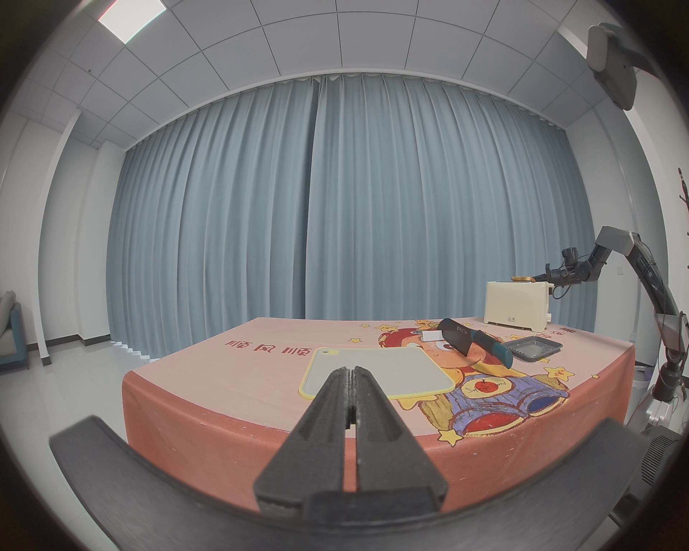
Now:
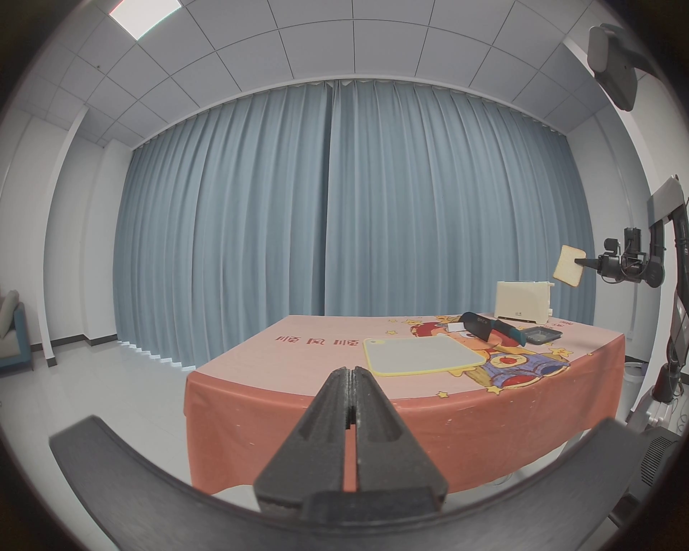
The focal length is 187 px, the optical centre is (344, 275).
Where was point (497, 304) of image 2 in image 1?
[487, 307]
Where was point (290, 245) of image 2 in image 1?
[270, 244]
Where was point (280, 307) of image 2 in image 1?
[261, 308]
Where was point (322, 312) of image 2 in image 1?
[302, 314]
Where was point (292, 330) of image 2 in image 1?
[248, 334]
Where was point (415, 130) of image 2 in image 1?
[404, 123]
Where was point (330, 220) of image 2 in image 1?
[312, 217]
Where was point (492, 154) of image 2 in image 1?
[486, 148]
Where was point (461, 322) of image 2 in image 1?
[439, 330]
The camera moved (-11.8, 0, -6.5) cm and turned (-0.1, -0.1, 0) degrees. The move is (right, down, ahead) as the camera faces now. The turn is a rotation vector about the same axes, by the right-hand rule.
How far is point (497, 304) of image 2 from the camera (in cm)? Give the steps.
Same point in image 1: (487, 307)
Lens distortion: too large to triangulate
Depth ≈ 64.1 cm
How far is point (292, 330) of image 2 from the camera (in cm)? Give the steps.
Same point in image 1: (248, 334)
Lens distortion: too large to triangulate
Depth ≈ 58.9 cm
